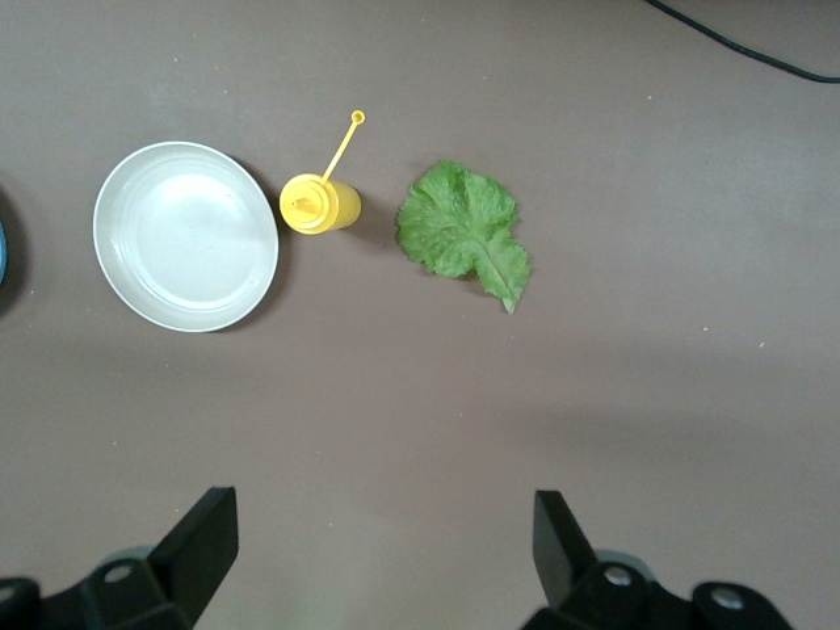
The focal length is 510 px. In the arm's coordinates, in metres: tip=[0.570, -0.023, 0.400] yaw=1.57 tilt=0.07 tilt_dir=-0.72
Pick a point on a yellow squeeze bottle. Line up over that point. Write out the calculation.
Yellow squeeze bottle: pixel (319, 204)
Spot straight below the gripper: (427, 308)
Offset right in the picture: about -0.077 m
Offset up in the picture: about 0.107 m
Picture right, in the arm's axes = (cos(yaw), sin(yaw)) = (cos(1.57), sin(1.57)) = (0.001, 1.000)
Picture up, in the arm's axes = (-sin(yaw), cos(yaw)) = (-1.000, 0.001)
Move = offset right * picture right + offset up * picture up = -0.077 * (0.001, 1.000) + 0.107 * (-1.000, 0.001) = (-0.107, -0.077) m
Goal = tip + move = (0.570, -0.023) + (-0.107, -0.077) = (0.463, -0.100) m
Length of the move = sqrt((-0.107)^2 + (-0.077)^2) = 0.132 m
Lined up before moving (within 0.02 m)? 0.132 >= 0.02, so no
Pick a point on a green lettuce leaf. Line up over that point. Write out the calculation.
Green lettuce leaf: pixel (456, 217)
Spot straight below the gripper: (427, 308)
Offset right in the picture: about 0.031 m
Offset up in the picture: about 0.098 m
Picture right, in the arm's axes = (cos(yaw), sin(yaw)) = (cos(1.57), sin(1.57)) = (0.001, 1.000)
Picture up, in the arm's axes = (-sin(yaw), cos(yaw)) = (-1.000, 0.001)
Move = offset right * picture right + offset up * picture up = 0.031 * (0.001, 1.000) + 0.098 * (-1.000, 0.001) = (-0.098, 0.031) m
Goal = tip + move = (0.570, -0.023) + (-0.098, 0.031) = (0.472, 0.008) m
Length of the move = sqrt((-0.098)^2 + 0.031^2) = 0.103 m
Lined up before moving (within 0.02 m)? 0.103 >= 0.02, so no
